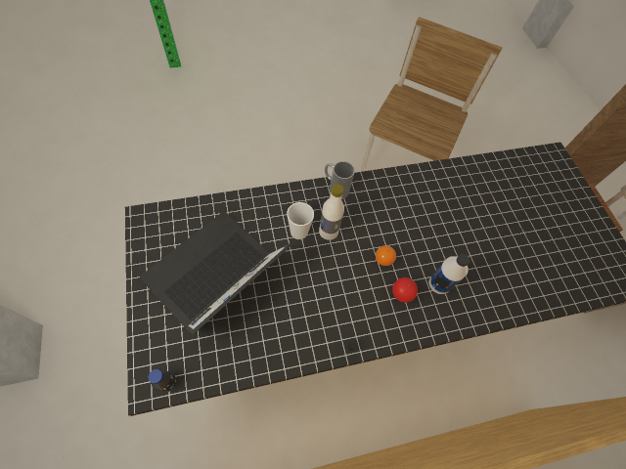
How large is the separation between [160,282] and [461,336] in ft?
2.764

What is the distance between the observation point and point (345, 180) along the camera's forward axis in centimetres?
118.8

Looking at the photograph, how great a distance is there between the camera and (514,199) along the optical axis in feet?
4.340

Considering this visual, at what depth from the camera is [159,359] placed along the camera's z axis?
3.329 ft

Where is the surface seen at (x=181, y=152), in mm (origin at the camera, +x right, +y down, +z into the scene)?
(-827, -513, 2492)

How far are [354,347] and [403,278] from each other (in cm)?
23.4

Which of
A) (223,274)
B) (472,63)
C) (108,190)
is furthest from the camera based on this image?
(108,190)

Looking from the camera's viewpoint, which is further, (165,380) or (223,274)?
(223,274)

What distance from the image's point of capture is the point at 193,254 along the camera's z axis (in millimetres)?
1142

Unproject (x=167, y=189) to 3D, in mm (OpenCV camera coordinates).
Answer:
(-865, -271, 2362)

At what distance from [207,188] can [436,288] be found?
5.420 ft

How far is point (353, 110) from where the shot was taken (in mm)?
2758

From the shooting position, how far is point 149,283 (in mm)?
1093

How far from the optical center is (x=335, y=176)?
3.899 feet

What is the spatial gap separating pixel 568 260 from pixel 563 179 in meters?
0.321

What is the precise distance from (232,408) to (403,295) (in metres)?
1.162

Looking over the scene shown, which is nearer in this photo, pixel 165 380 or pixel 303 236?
pixel 165 380

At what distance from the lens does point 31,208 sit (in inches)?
88.28

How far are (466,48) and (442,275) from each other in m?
1.369

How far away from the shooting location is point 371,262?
3.875 ft

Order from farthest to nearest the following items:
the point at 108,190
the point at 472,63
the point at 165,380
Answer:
the point at 108,190
the point at 472,63
the point at 165,380

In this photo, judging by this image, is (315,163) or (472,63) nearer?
(472,63)

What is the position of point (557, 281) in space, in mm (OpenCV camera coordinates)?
(733, 143, 1191)
